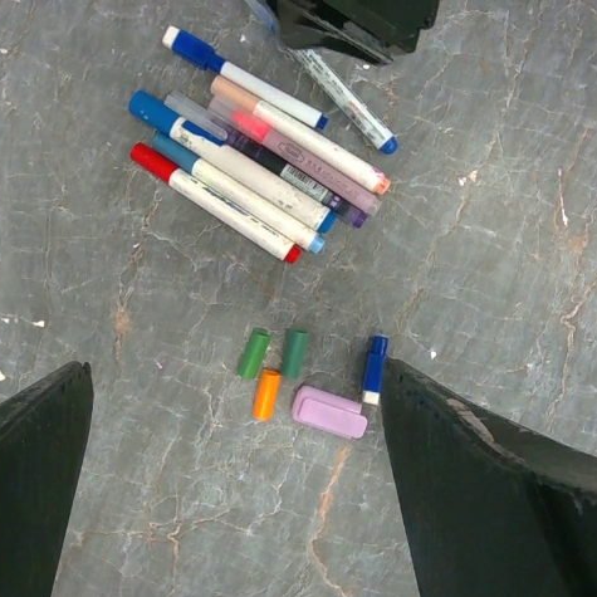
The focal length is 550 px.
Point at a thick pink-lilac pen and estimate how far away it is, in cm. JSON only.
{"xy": [241, 120], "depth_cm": 32.3}
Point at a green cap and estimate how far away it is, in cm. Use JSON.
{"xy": [253, 357], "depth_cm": 34.1}
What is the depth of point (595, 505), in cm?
5.8
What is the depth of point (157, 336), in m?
0.356
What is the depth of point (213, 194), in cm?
33.4
